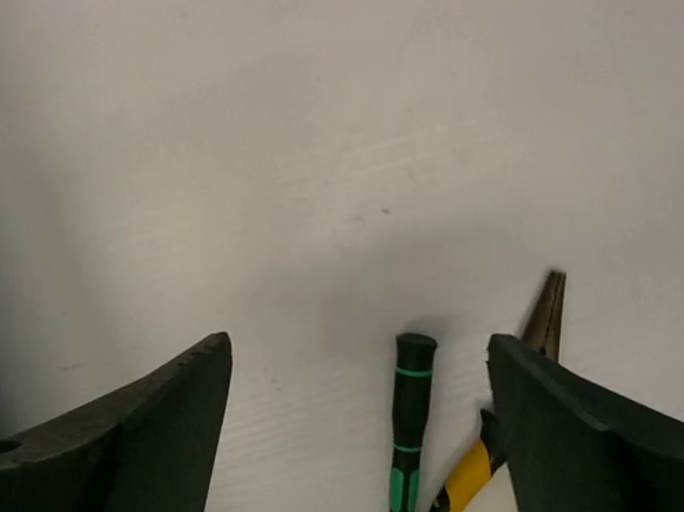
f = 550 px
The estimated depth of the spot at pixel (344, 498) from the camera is 24.9 centimeters.
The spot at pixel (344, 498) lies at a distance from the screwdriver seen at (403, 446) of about 4.4 centimeters.
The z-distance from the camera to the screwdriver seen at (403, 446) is 23.2 centimeters.
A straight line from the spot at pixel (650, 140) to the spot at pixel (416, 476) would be 17.7 centimeters long.
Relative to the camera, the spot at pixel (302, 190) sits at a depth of 24.2 centimeters.
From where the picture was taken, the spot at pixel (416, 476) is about 23.5 centimeters away.
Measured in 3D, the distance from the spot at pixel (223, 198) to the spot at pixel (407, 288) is 9.1 centimeters.
